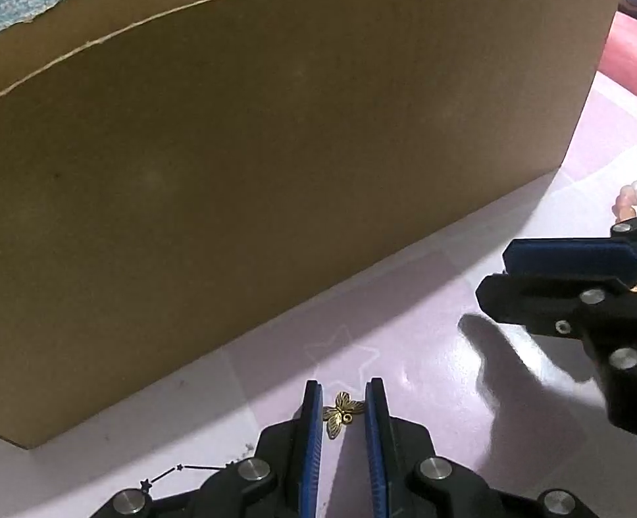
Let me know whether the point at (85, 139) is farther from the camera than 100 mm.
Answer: No
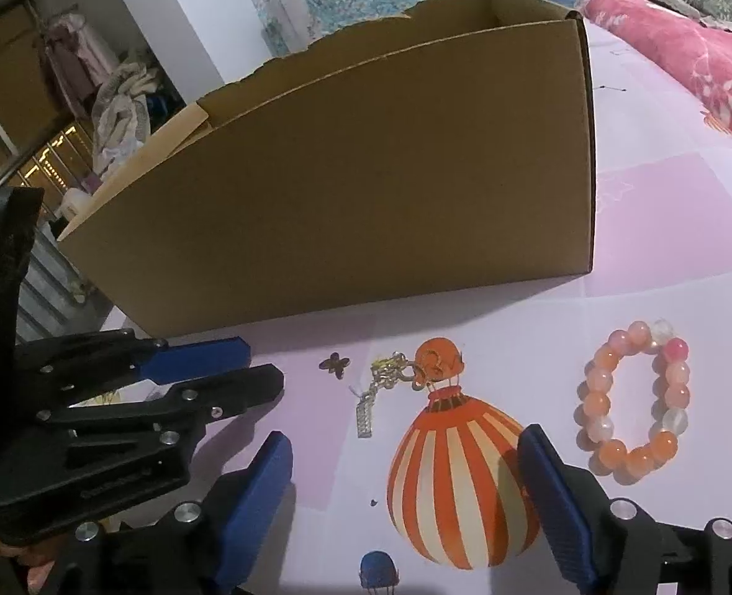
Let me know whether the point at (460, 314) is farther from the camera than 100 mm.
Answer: Yes
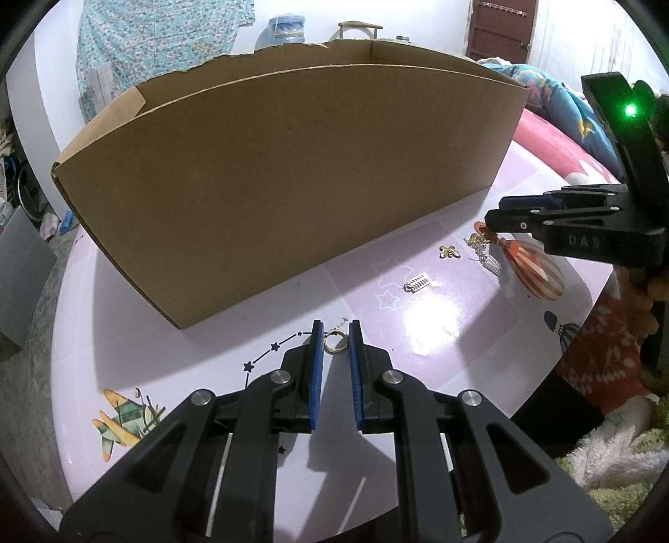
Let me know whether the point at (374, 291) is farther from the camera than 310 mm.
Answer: No
